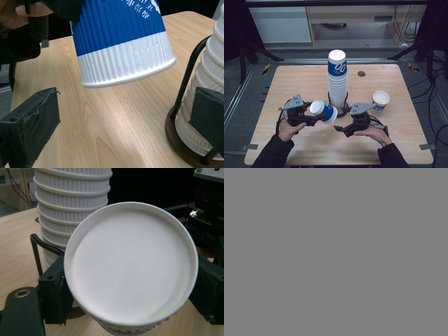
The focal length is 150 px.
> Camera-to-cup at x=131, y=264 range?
7.5cm.
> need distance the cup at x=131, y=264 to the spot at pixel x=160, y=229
2.4cm.
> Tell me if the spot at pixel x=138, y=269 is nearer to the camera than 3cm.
Nope.
